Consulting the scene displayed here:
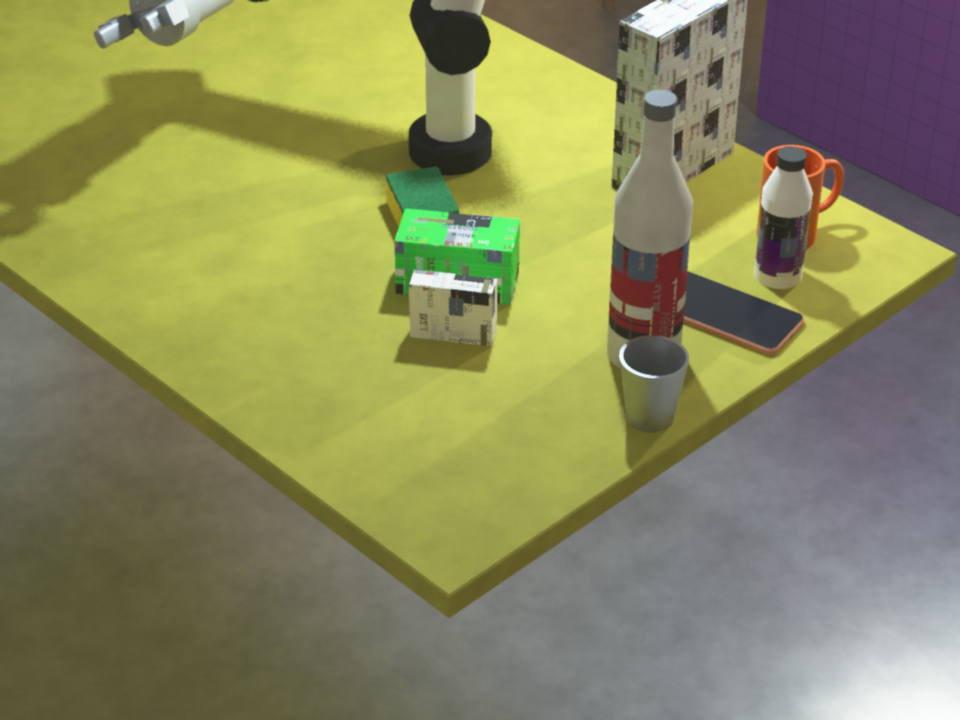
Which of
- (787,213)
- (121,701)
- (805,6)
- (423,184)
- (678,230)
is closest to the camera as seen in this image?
(678,230)

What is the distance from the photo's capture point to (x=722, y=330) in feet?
6.966

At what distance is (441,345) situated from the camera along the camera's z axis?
2.115 m

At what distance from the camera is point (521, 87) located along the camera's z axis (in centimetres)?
252.4

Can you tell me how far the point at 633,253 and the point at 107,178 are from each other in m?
0.693

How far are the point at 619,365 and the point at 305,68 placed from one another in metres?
0.700

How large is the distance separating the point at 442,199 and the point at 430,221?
3.75 inches

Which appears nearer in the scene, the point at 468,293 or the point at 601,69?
the point at 468,293

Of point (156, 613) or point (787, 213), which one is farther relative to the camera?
point (156, 613)

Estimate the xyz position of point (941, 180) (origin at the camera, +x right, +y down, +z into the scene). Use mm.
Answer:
(802, -312, 3565)

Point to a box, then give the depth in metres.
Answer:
(458, 248), 2.135 metres

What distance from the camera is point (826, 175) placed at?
3.675m

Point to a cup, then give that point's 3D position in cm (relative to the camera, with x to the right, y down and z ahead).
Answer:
[652,381], at (16.4, 2.0, 195.5)

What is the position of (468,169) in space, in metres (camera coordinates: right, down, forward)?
(-0.013, -0.220, 2.364)

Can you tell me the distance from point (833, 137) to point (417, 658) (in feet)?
4.757

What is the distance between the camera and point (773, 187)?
213.2 cm

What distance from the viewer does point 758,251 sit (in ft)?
7.178

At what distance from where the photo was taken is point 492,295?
207.3 cm

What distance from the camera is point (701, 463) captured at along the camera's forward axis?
3.054 metres
